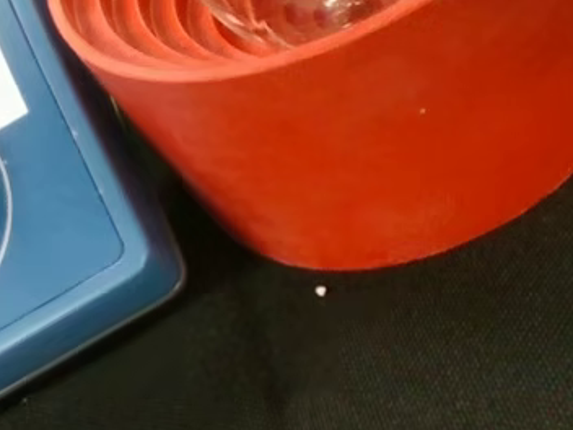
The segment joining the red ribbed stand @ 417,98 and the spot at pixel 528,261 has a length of 1.4 in.
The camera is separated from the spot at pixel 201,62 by 6.1 in.
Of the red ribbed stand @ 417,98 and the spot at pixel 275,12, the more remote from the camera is the spot at pixel 275,12.
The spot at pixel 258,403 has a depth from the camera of 6.3 in.
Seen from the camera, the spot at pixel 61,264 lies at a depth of 6.1 in.
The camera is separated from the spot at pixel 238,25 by 6.5 in.
